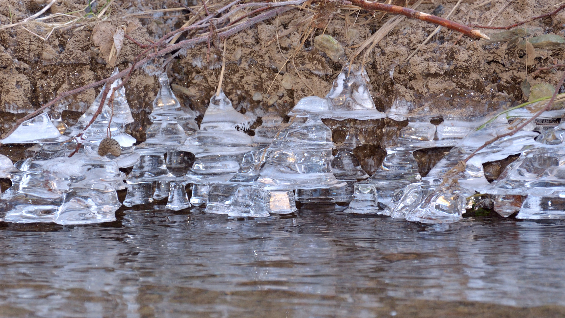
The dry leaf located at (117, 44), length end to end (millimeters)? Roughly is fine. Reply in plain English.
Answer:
Measured along its longest side, the dry leaf located at (117, 44) is about 68 millimetres.
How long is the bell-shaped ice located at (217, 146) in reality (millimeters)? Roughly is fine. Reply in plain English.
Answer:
The physical length of the bell-shaped ice located at (217, 146) comes to roughly 174 millimetres.
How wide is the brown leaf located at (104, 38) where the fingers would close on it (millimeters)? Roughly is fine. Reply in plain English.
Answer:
The true width of the brown leaf located at (104, 38) is 34 millimetres.
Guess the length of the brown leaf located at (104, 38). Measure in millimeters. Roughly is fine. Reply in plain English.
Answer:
At full length, the brown leaf located at (104, 38) measures close to 64 millimetres.
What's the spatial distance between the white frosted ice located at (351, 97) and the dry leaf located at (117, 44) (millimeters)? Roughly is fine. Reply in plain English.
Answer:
As the crow flies, the white frosted ice located at (351, 97) to the dry leaf located at (117, 44) is 389 millimetres.
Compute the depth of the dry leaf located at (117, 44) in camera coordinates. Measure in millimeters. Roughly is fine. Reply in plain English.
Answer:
The camera sees the dry leaf located at (117, 44) at a depth of 1060 millimetres.
